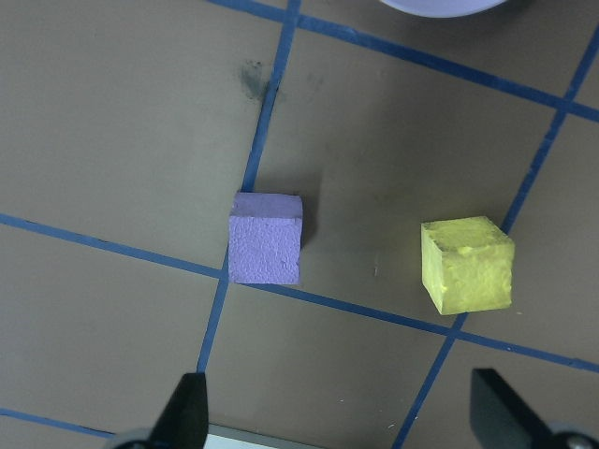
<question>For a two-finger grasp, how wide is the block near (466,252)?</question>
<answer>approximately 8.0 centimeters</answer>
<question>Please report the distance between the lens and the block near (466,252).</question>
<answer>approximately 34.8 centimeters</answer>
